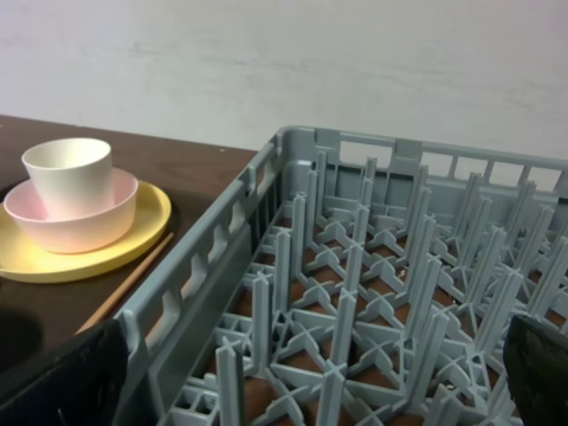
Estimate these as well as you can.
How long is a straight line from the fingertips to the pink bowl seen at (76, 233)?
33.6cm
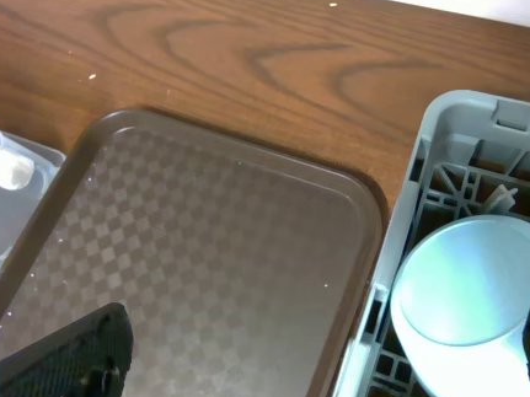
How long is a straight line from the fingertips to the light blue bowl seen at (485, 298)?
13.8cm
